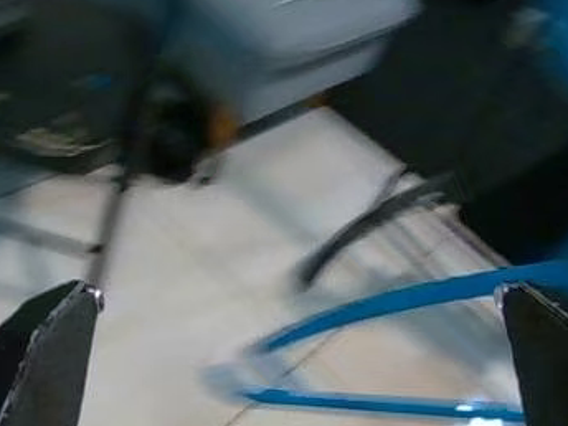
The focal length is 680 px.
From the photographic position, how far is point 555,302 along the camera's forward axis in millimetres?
100

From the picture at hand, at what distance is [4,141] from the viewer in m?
0.756

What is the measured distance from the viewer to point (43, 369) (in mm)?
85

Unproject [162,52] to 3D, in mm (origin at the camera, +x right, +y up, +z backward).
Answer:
(-164, 217, -900)

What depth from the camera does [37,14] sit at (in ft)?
2.926

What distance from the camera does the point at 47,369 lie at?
8.6cm

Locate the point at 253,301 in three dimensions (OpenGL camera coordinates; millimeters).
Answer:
(-55, -155, -1172)

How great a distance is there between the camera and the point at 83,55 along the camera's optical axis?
0.866 m

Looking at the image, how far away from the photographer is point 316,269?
1.203 meters

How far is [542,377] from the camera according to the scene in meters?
0.098

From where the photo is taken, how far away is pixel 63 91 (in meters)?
0.811
